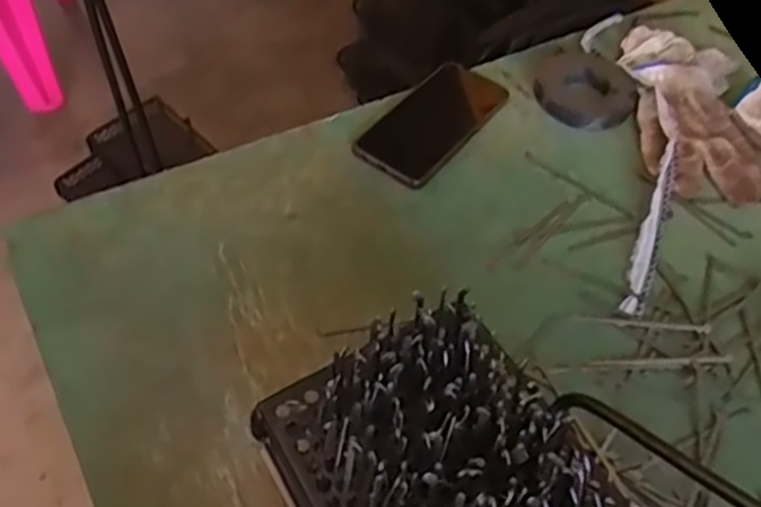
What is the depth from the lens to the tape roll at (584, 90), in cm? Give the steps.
Edge pixels: (532, 90), (637, 90)
True size across the line of sight ≈ 10.4 cm
Size in pixels = 637 - 532 = 105 px
Focal length ≈ 740 px
Depth = focal length × true size / size in pixels = 740 × 10.4 / 105 = 73.3 cm
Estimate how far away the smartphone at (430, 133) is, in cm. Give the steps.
Edge pixels: (381, 170), (478, 73)
True size across the line of sight ≈ 12.6 cm
Size in pixels = √((478 - 381)² + (170 - 73)²) = 137 px
Depth = focal length × true size / size in pixels = 740 × 12.6 / 137 = 68.1 cm
